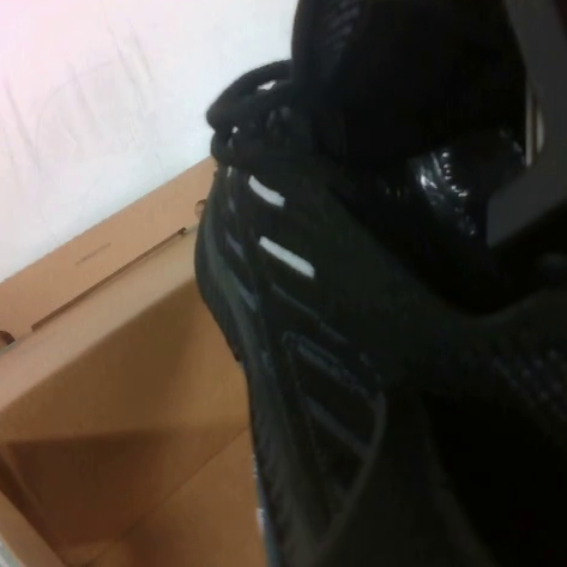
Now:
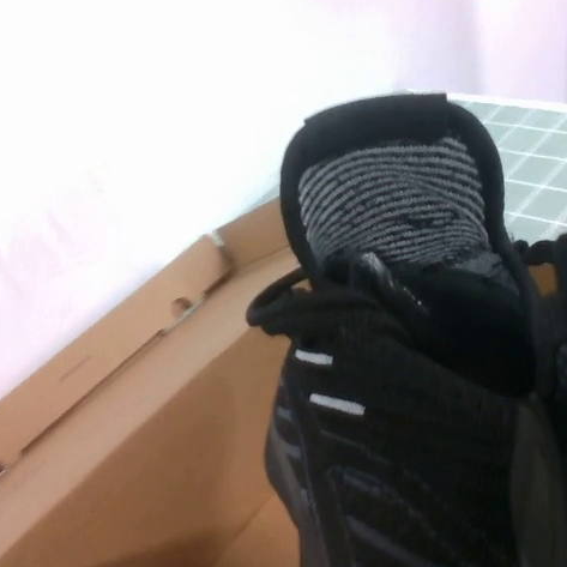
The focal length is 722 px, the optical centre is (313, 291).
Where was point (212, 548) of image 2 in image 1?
[213, 437]
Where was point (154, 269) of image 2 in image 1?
[181, 169]
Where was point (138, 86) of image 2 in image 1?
out of view
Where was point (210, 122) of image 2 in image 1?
[255, 24]
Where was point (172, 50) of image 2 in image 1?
out of view
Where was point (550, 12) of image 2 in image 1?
out of view
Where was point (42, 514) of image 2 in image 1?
[52, 372]
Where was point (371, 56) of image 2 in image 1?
out of view
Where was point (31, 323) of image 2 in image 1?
[54, 204]
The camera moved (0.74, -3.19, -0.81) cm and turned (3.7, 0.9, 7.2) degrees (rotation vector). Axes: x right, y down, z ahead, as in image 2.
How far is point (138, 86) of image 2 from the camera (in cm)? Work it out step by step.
Same point in image 1: out of view, so can't triangulate
Estimated depth ≈ 62.0 cm
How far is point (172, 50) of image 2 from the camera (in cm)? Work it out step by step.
Same point in image 1: out of view, so can't triangulate
Estimated depth ≈ 63.2 cm
